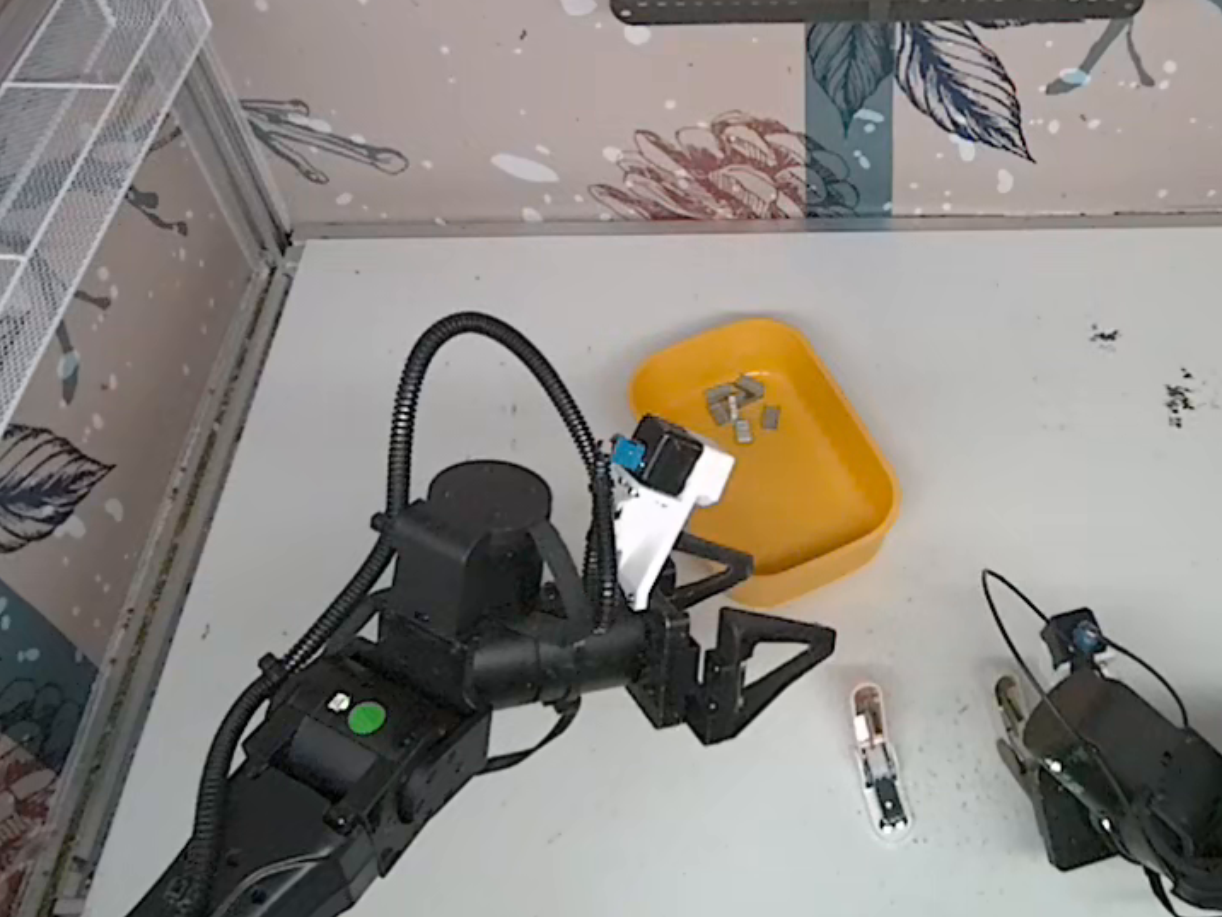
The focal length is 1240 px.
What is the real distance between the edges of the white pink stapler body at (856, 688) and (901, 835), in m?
0.103
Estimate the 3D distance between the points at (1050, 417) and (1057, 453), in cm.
3.5
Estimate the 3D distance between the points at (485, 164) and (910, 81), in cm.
42.7
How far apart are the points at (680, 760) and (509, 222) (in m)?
0.593
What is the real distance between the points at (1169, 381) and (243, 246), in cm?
91.7
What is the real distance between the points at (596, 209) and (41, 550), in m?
0.575
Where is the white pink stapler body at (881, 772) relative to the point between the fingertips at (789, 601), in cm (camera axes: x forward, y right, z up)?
16.1, 6.3, -15.4
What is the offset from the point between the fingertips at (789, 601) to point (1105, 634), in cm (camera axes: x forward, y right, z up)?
7.5, 19.8, -3.7
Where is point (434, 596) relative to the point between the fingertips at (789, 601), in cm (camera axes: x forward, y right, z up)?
-15.3, -15.7, 3.6
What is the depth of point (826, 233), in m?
1.281
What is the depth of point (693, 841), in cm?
85.5
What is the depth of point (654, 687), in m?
0.630
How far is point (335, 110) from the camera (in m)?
1.182
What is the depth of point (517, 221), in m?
1.273
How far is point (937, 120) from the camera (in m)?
1.203
